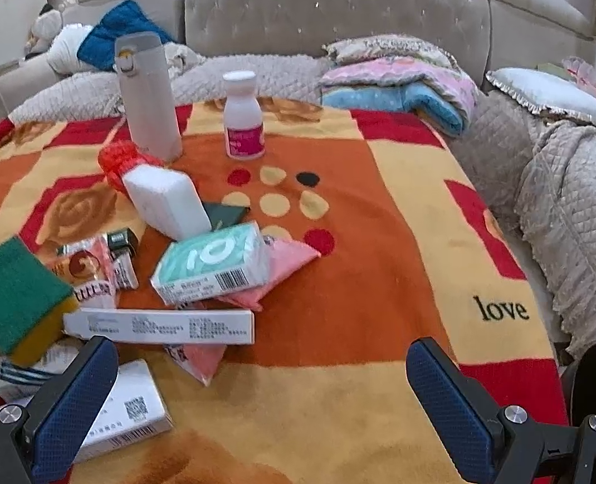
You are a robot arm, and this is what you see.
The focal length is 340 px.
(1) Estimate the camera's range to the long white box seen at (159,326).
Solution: 18.4 centimetres
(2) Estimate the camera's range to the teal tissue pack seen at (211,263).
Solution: 21.5 centimetres
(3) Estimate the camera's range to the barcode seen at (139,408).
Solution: 16.6 centimetres
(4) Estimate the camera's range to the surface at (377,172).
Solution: 39.6 centimetres
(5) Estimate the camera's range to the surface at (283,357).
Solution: 21.8 centimetres
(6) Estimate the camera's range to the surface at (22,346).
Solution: 15.1 centimetres
